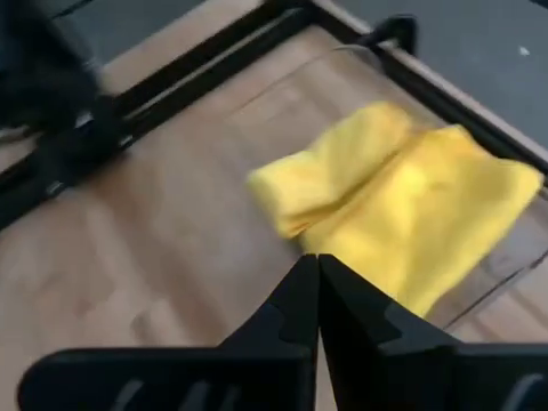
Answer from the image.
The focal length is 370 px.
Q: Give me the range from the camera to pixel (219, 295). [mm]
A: The camera is separated from pixel (219, 295) by 376 millimetres.
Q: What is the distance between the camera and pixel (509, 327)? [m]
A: In this image, the depth of pixel (509, 327) is roughly 0.302 metres.
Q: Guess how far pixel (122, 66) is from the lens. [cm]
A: The z-distance from the camera to pixel (122, 66) is 57.3 centimetres.
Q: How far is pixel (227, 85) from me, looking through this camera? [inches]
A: From the viewpoint of this photo, pixel (227, 85) is 20.0 inches away.
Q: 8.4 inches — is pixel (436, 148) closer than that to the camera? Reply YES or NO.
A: NO
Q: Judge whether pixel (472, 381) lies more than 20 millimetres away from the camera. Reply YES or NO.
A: YES
